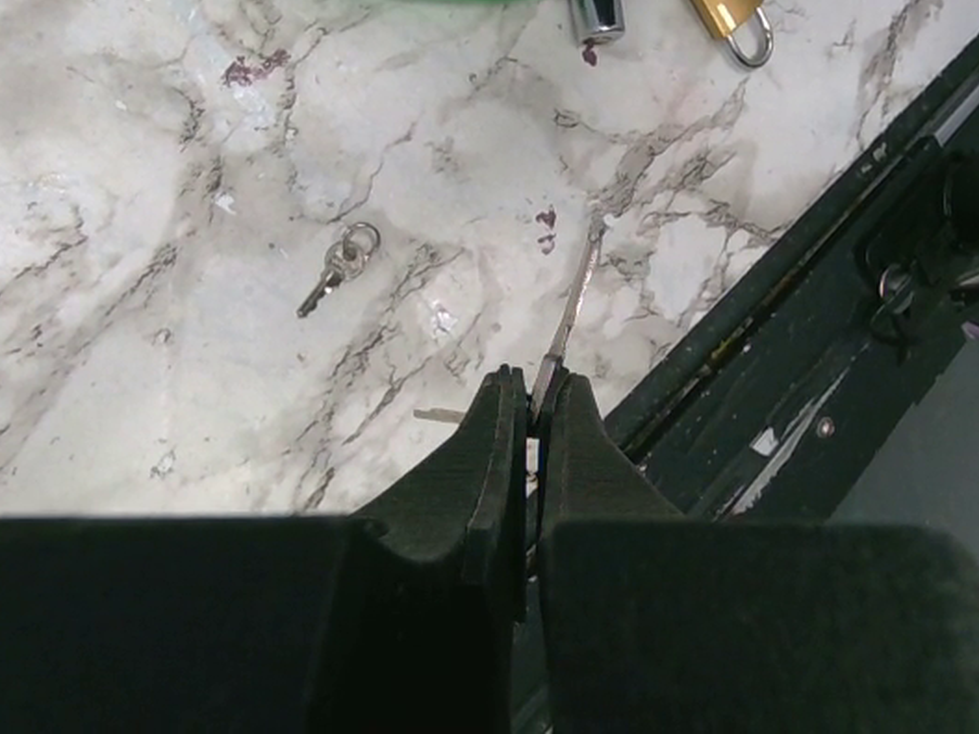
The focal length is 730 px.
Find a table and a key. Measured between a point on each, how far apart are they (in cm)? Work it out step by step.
Table: at (162, 123), depth ~ 25.1 cm
Key: at (338, 267), depth ~ 28.3 cm
Gap in the image plane ~ 7.1 cm
Depth gap = 28.3 - 25.1 = 3.2 cm
Total distance = sqrt(gap in the image plane**2 + depth gap**2) = sqrt(7.1**2 + 3.2**2) = 7.8 cm
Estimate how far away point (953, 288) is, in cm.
46.8
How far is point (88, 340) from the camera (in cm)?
24.2
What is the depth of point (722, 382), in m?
0.386
